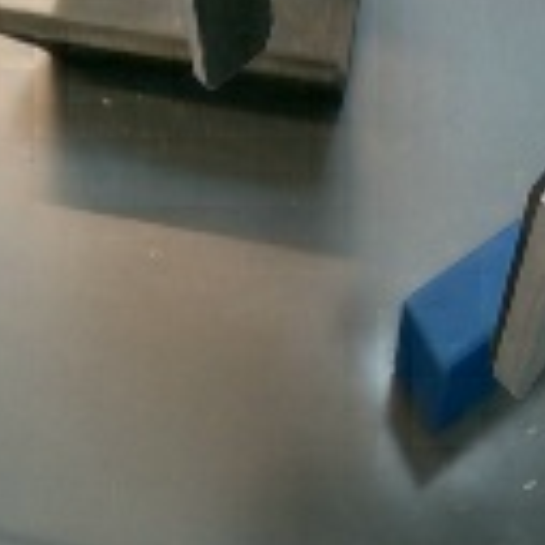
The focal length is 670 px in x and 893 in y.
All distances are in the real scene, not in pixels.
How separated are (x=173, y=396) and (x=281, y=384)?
34mm

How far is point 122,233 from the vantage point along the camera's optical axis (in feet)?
0.78

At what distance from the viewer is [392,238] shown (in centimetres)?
23.1

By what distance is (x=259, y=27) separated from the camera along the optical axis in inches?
6.69

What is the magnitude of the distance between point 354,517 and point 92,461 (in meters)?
0.08

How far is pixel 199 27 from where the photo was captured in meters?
0.16

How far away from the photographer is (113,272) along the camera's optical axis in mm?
232

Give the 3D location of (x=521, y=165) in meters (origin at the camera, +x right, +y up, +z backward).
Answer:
(0.091, 0.029, -0.240)

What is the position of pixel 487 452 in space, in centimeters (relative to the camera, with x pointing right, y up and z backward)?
(6.5, -4.1, -19.6)

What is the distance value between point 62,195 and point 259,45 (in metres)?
0.11

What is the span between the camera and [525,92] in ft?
0.83

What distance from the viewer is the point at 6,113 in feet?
0.87

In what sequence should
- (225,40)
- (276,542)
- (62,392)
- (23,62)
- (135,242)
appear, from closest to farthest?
(225,40)
(276,542)
(62,392)
(135,242)
(23,62)

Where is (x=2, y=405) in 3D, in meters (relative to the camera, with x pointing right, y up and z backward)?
(-0.084, -0.031, -0.215)

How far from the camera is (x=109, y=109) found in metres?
0.26

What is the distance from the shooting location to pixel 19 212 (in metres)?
0.25

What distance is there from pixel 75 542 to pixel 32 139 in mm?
120

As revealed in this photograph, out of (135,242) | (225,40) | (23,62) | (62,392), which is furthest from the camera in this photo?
(23,62)

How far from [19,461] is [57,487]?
1.4 centimetres

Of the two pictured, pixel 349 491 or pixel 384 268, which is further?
pixel 384 268

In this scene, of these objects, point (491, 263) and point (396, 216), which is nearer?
point (491, 263)

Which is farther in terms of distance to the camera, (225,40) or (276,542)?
(276,542)
